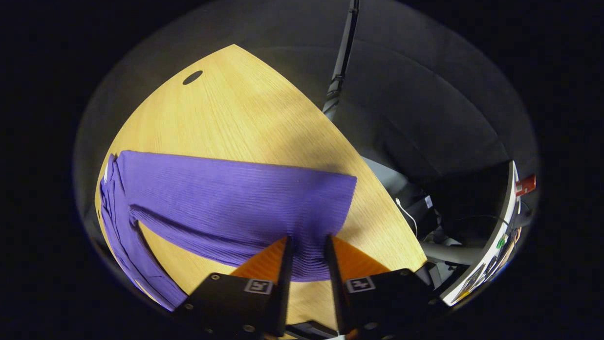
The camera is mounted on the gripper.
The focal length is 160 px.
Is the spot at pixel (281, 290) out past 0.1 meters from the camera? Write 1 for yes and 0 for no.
0
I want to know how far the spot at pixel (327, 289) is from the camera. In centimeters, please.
Around 12 centimeters
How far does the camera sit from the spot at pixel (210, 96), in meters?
Around 0.20 meters
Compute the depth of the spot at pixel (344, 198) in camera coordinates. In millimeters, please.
Around 147 millimeters
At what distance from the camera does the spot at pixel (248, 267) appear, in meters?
Around 0.08 meters
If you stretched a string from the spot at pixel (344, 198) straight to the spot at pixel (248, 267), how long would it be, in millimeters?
Around 109 millimeters
